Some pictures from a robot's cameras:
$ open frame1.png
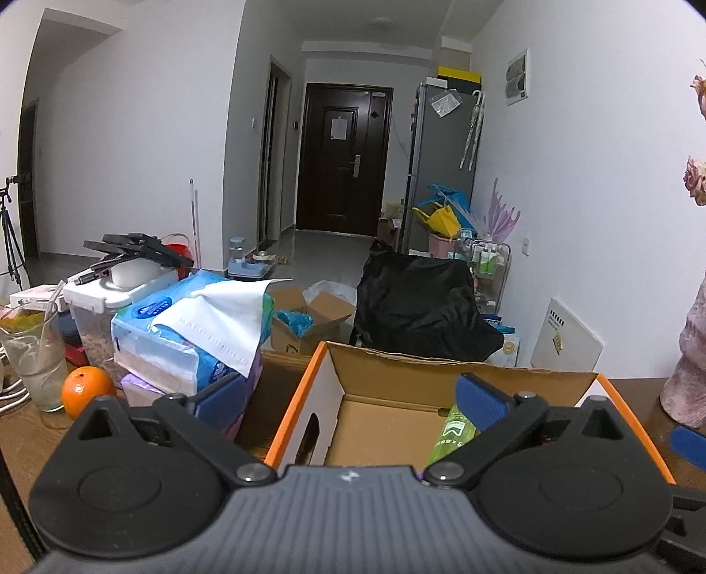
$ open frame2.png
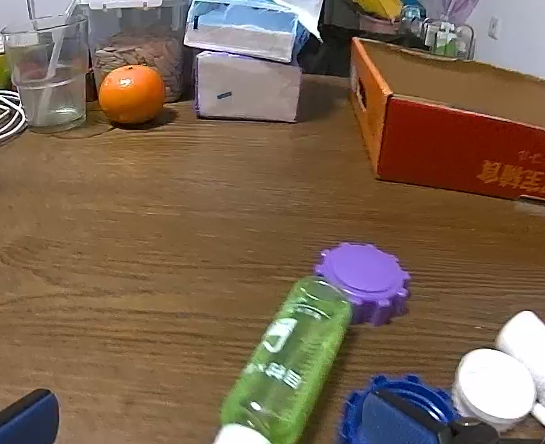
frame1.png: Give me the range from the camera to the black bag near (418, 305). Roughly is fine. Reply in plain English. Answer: Looking through the camera, the black bag near (418, 305) is about 54 inches away.
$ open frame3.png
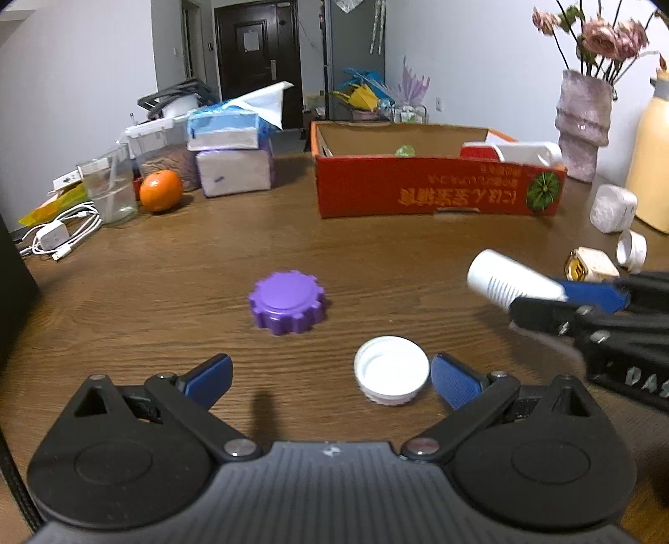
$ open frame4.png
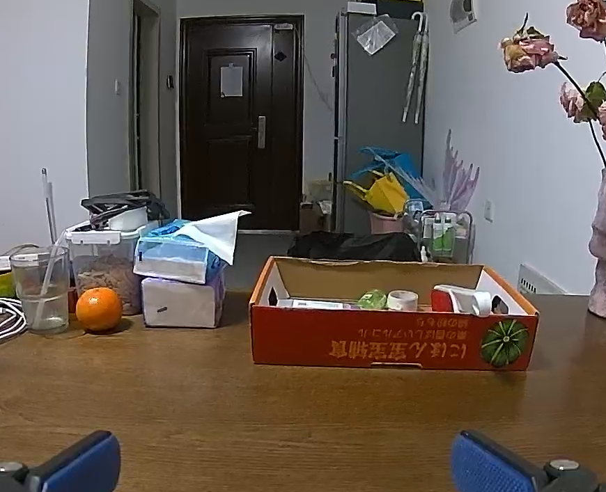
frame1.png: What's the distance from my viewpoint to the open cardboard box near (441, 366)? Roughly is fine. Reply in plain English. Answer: The image puts the open cardboard box near (441, 366) at a depth of 13 inches.
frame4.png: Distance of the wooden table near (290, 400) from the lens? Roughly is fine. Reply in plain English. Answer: The wooden table near (290, 400) is at a depth of 20 inches.
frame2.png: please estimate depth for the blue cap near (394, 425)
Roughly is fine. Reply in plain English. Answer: Seen from the camera, the blue cap near (394, 425) lies at a depth of 5 inches.
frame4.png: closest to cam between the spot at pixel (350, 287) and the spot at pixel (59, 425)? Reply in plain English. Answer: For the spot at pixel (350, 287) versus the spot at pixel (59, 425), closer to the camera is the spot at pixel (59, 425).
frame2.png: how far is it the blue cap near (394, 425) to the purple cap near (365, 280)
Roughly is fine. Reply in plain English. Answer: A straight line from the blue cap near (394, 425) to the purple cap near (365, 280) would be 5 inches long.
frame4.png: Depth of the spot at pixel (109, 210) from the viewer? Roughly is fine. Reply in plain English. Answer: The scene depth at the spot at pixel (109, 210) is 28 inches.
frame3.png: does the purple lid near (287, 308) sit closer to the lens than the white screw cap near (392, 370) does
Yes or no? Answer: no
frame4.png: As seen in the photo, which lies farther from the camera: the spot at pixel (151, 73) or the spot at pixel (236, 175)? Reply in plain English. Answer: As for the spot at pixel (151, 73) and the spot at pixel (236, 175), the farther away is the spot at pixel (236, 175).
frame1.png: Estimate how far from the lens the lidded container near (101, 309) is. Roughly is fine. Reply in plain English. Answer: The lidded container near (101, 309) is at a depth of 10 inches.
